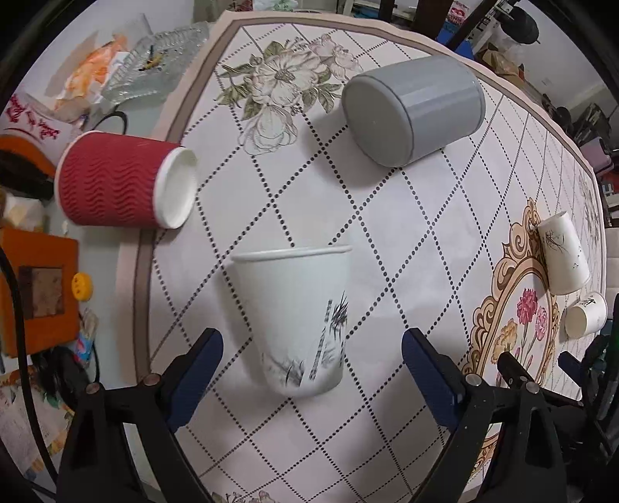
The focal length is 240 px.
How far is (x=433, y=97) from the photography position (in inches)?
4.59

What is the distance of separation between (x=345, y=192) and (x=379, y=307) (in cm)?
9.8

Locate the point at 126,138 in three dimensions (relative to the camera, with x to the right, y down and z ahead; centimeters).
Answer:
(-13.7, -9.2, 11.8)

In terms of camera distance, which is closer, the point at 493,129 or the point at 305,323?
the point at 305,323

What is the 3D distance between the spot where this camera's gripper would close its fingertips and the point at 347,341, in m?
0.067

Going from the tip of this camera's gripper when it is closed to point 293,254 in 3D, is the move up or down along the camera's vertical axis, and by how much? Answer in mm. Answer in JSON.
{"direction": "up", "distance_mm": 39}

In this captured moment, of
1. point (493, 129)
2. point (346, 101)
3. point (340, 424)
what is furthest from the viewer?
point (493, 129)

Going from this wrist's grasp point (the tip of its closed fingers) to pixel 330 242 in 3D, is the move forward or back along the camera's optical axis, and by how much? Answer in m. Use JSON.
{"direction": "forward", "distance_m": 0.055}

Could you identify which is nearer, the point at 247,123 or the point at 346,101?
the point at 346,101

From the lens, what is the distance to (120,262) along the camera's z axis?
17.3 cm

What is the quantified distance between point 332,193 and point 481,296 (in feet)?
0.580

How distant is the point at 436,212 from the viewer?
191mm

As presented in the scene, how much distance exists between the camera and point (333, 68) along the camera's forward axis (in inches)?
7.62

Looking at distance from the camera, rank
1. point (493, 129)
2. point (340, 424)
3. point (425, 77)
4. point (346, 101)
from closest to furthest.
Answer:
1. point (425, 77)
2. point (346, 101)
3. point (340, 424)
4. point (493, 129)

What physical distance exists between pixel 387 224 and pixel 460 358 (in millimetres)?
152

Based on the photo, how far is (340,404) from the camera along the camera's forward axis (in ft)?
0.590

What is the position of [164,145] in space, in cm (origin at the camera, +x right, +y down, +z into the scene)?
(-10.2, -8.1, 12.7)

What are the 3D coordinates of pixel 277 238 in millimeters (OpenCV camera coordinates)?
(-26, -19, 183)

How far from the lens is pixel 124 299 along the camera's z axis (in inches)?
6.78

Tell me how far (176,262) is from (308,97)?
19.4cm

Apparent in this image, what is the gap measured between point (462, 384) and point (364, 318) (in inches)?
4.72

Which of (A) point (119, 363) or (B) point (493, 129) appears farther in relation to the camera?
(B) point (493, 129)

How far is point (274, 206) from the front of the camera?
0.187 m

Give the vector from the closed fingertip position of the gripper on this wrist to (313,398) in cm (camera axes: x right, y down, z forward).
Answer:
(0.3, 8.1, 4.9)

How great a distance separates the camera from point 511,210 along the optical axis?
0.198 m

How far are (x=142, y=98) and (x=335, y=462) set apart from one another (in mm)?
461

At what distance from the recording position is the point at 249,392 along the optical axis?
0.579 ft
